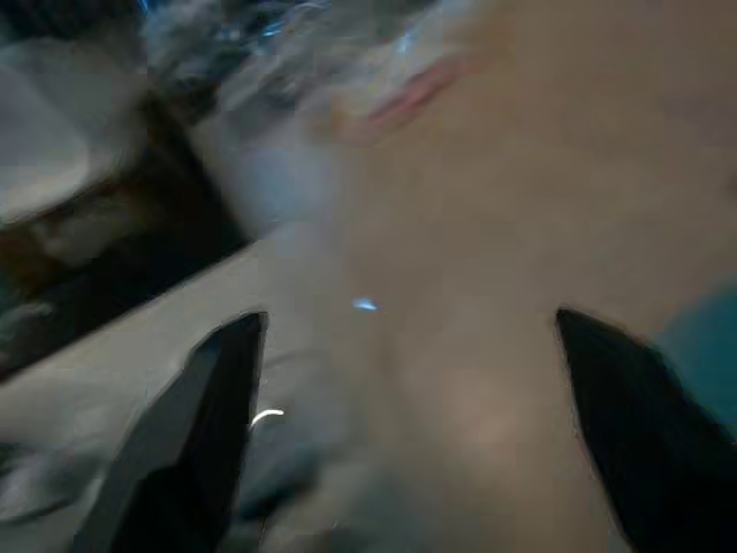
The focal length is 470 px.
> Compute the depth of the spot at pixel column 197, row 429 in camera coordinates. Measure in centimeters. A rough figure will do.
about 7cm
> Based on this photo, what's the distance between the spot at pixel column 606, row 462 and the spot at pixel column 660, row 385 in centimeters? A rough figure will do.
about 2cm
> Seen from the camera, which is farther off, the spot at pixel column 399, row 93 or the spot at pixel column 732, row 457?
the spot at pixel column 399, row 93
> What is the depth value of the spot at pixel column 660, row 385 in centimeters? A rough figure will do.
about 8cm
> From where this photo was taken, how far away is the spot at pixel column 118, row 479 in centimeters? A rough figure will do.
about 7cm
